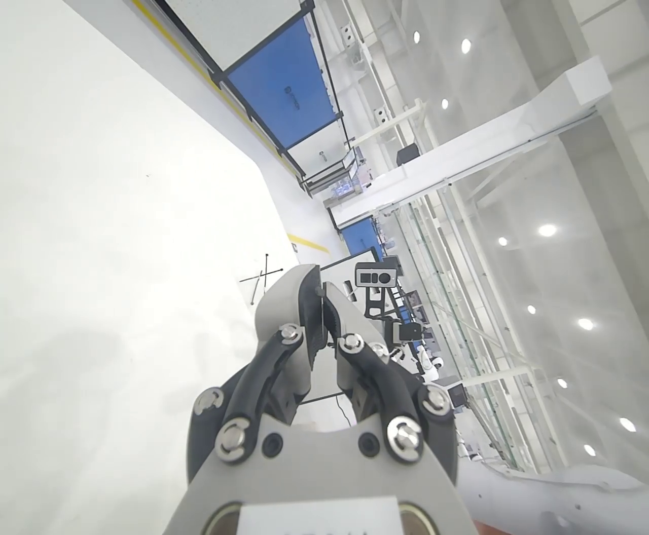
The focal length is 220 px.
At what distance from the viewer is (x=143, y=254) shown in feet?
0.825

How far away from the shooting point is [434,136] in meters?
3.722

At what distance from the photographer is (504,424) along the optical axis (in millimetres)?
4021

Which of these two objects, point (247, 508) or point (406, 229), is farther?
point (406, 229)

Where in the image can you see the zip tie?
(323, 316)

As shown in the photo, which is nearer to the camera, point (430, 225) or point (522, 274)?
point (522, 274)

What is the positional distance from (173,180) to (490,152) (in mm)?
3250

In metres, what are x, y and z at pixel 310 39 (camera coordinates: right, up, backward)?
(-0.038, 1.460, -1.423)

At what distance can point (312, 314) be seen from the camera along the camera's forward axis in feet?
0.370

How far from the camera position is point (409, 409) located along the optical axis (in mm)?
64

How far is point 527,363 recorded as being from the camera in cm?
353.4

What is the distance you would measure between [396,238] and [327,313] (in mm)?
4413

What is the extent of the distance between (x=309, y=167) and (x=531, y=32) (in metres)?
2.628

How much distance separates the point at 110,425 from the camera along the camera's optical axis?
180mm

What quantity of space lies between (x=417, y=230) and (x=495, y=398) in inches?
130.42

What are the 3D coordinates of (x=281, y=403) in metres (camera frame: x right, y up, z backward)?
(-0.013, -0.047, -0.080)

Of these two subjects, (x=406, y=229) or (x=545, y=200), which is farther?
(x=406, y=229)

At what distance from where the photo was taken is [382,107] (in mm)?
3598
